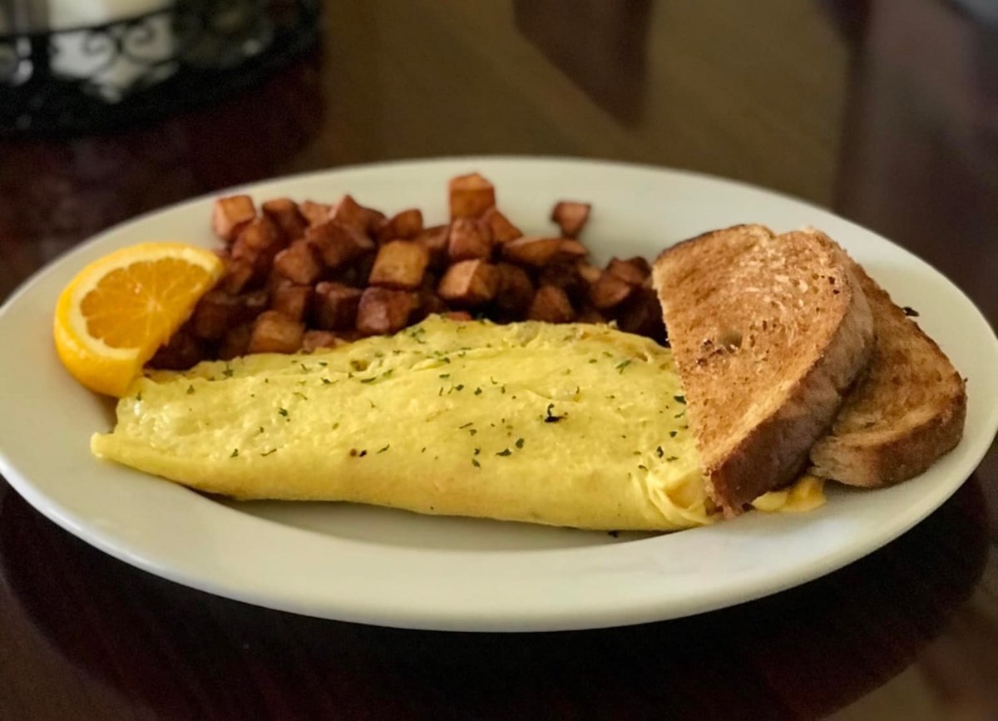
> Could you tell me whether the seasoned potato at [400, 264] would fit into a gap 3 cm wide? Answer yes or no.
Yes.
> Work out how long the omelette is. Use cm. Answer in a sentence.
The maximum extent of the omelette is roughly 18.6 cm.
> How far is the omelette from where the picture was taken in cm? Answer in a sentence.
The omelette is at a depth of 52.8 cm.
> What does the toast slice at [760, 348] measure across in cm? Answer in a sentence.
The real width of the toast slice at [760, 348] is roughly 6.2 cm.
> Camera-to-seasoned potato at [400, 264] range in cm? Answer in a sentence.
The seasoned potato at [400, 264] is at a depth of 61.3 cm.
